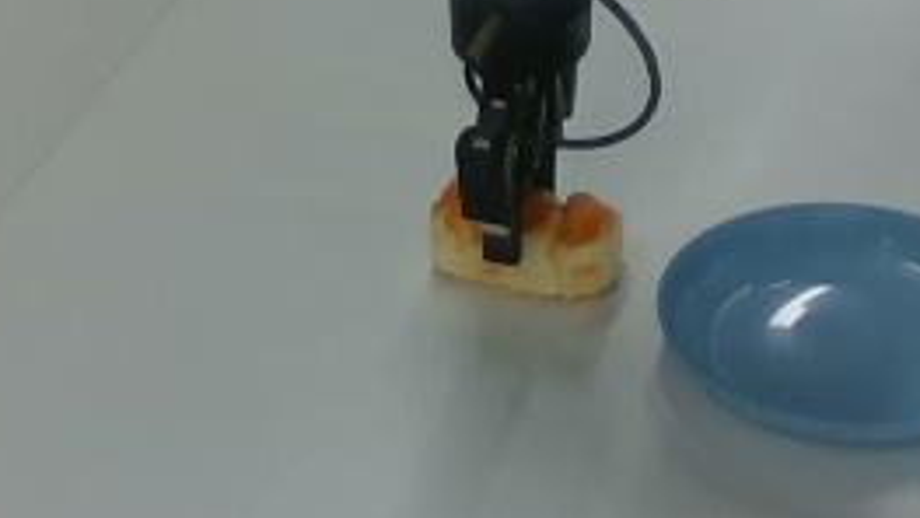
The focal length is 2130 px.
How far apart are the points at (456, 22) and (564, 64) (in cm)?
6.0
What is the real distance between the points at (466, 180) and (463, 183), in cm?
0.4
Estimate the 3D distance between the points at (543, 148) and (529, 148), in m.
0.07
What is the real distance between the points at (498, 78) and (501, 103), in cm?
1.5
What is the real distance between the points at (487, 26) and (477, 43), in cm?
1.3
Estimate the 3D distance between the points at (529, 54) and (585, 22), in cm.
3.7
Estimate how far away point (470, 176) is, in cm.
111.2
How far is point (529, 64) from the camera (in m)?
1.09
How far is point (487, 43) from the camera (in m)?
1.09
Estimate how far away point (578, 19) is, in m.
1.09
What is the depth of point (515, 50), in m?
1.09
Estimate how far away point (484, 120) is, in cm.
111.1
